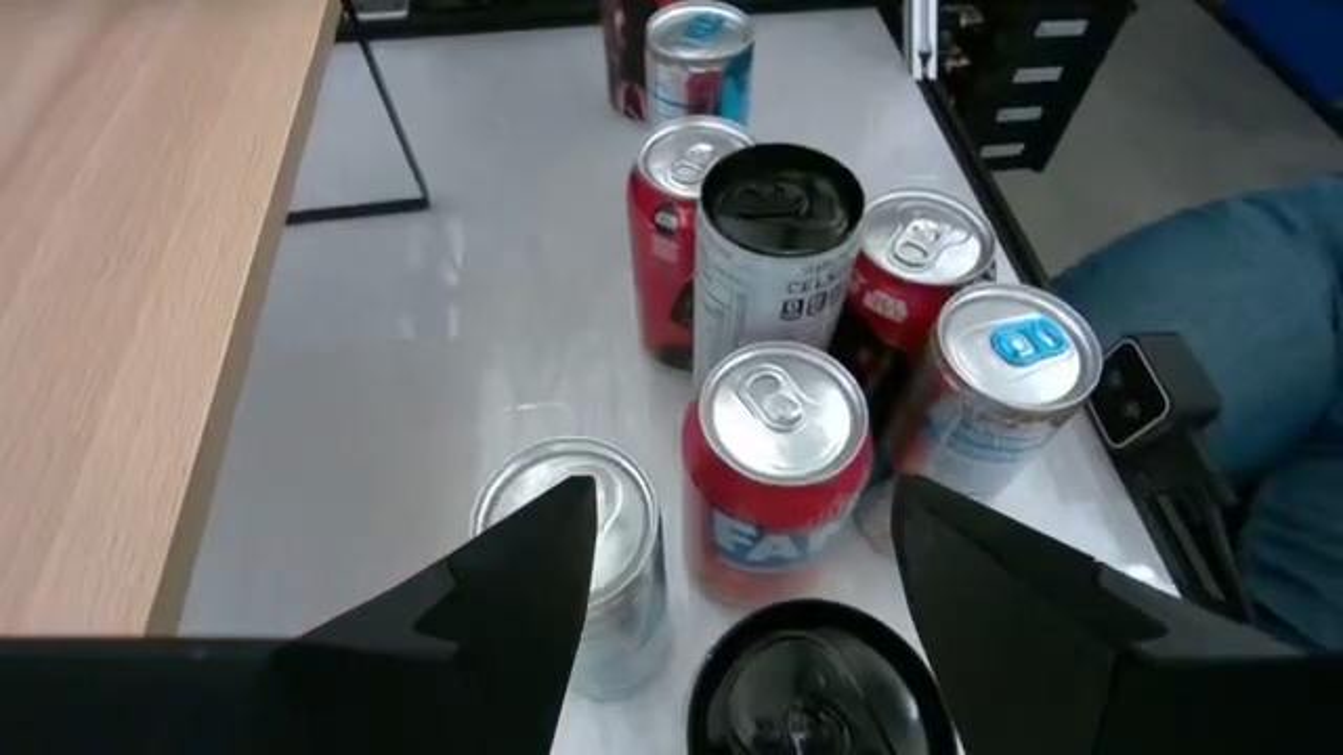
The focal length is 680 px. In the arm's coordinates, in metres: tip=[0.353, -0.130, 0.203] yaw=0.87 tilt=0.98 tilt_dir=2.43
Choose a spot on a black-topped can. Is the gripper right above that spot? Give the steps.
Black-topped can: at (808, 676)
Going straight down, the gripper lands at: (696, 730)
Error right in the picture: about 0.019 m
Error up in the picture: about -0.014 m, ignoring height (the point only appears above the landing spot because of the viewpoint)
Picture right, in the arm's axes = (cos(yaw), sin(yaw)) = (cos(0.87), sin(0.87)) = (0.645, 0.764)
Picture up, in the arm's axes = (-sin(yaw), cos(yaw)) = (-0.764, 0.645)
Move = error right * picture right + error up * picture up = 0.019 * (0.645, 0.764) + (-0.014) * (-0.764, 0.645) = (0.023, 0.005) m
Target = tip + move = (0.353, -0.130) + (0.023, 0.005) = (0.376, -0.125) m
Length of the move = sqrt(0.023^2 + 0.005^2) = 0.024 m
Lined up (within 0.02 m)? 0.024 >= 0.02, so no
